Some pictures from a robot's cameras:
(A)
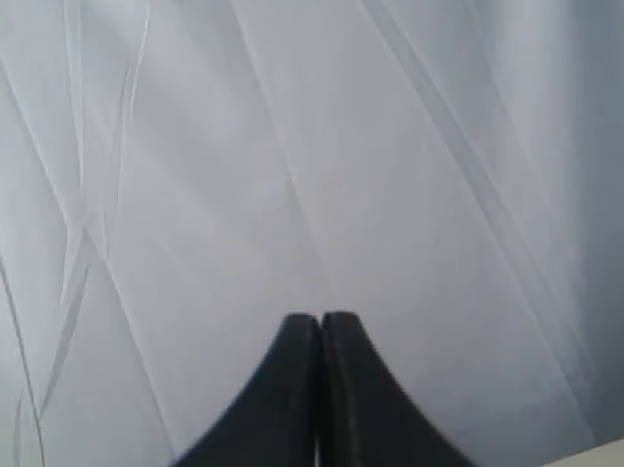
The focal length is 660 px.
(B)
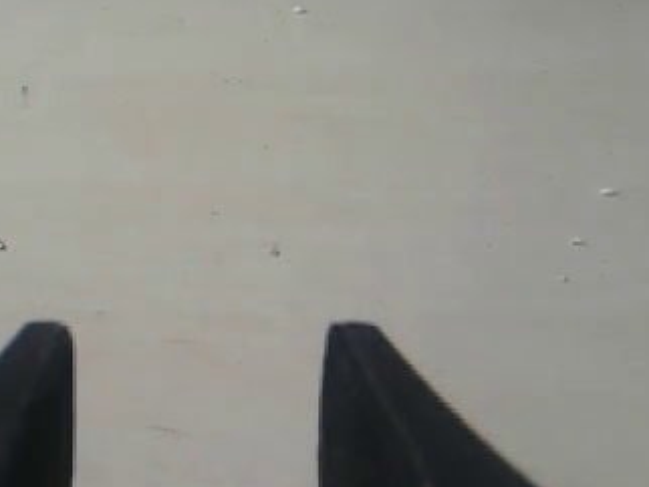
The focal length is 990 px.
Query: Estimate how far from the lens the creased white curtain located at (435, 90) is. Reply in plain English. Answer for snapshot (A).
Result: It's about 76.4 centimeters away.
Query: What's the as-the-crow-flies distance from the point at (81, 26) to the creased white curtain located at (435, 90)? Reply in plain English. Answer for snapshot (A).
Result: Roughly 44.0 centimeters in a straight line.
